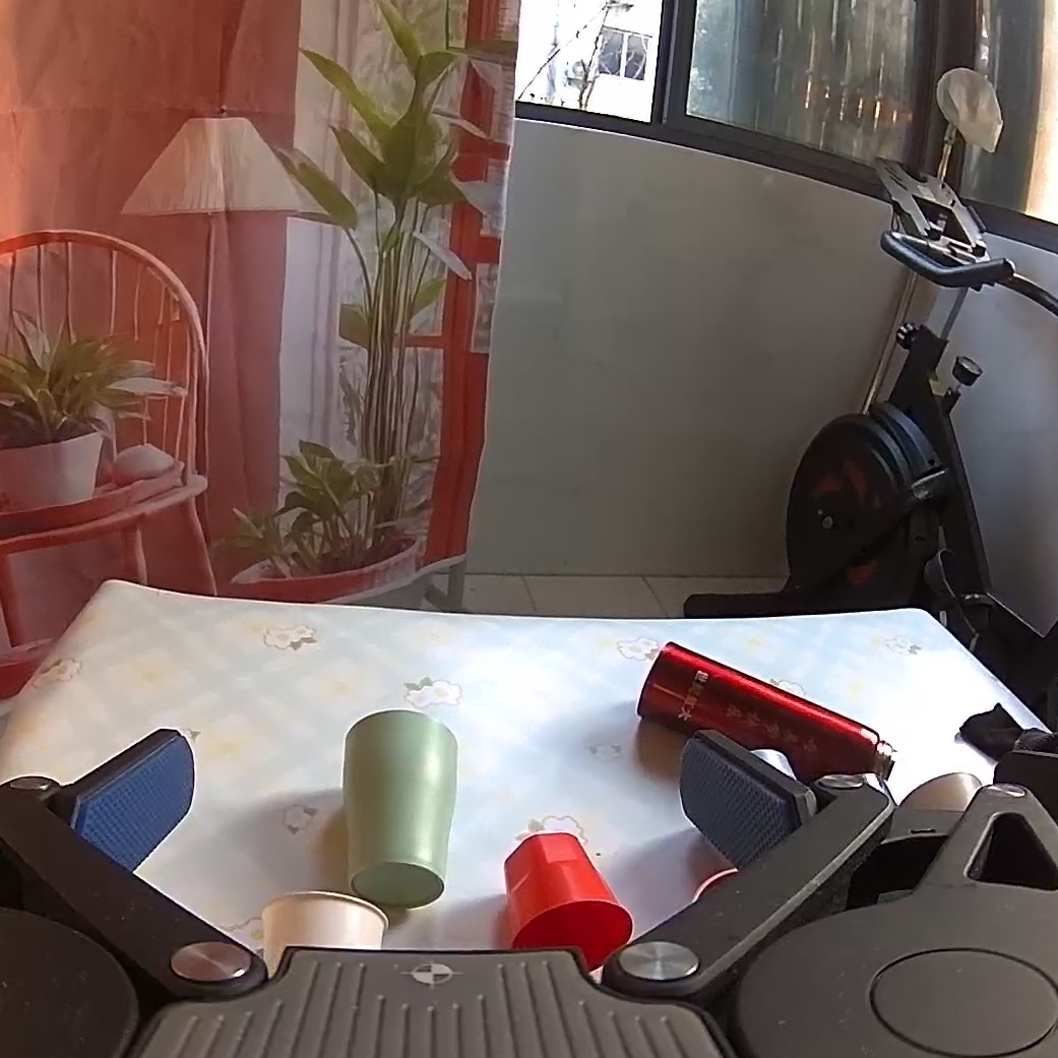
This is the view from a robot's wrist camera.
Q1. gripper aperture needed for the green cup seen at (399, 771)? I need it in inches.
A1. 2.4 inches

Q2. From where this photo was taken, how far away is the exercise bike? I need it in inches.
A2. 48.5 inches

Q3. How much distance separates the camera from the green cup seen at (399, 771)? I need it in inches.
A3. 16.2 inches

